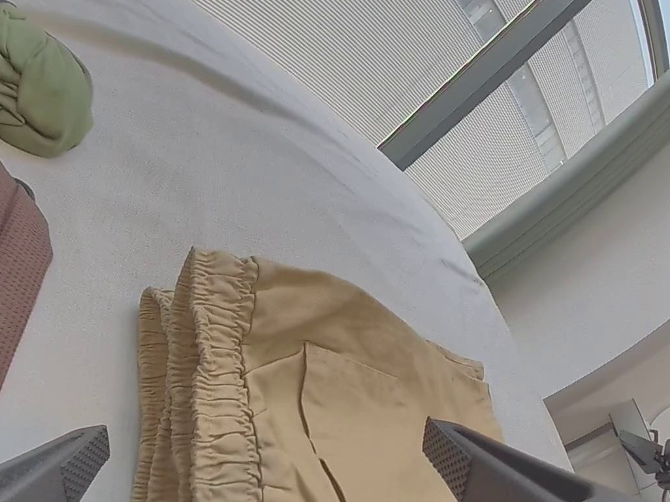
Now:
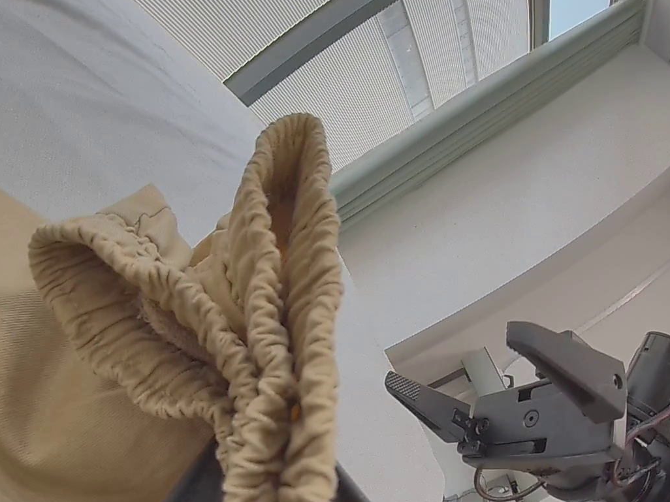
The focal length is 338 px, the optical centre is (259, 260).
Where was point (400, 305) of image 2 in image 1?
[549, 358]
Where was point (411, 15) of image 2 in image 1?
[533, 66]
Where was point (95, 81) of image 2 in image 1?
[342, 189]
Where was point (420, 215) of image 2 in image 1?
[565, 263]
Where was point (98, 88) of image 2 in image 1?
[346, 195]
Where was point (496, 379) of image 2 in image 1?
[643, 429]
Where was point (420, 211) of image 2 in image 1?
[564, 259]
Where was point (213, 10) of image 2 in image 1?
[365, 89]
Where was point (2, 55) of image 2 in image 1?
[298, 179]
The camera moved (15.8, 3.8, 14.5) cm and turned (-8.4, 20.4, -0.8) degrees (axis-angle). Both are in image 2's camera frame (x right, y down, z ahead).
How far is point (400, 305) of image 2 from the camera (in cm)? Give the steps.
In image 1: (549, 358)
Lens distortion: too large to triangulate
Depth ~ 178.8 cm
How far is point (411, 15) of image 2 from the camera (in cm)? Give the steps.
In image 1: (533, 66)
Lens distortion: too large to triangulate
Depth ~ 113.8 cm
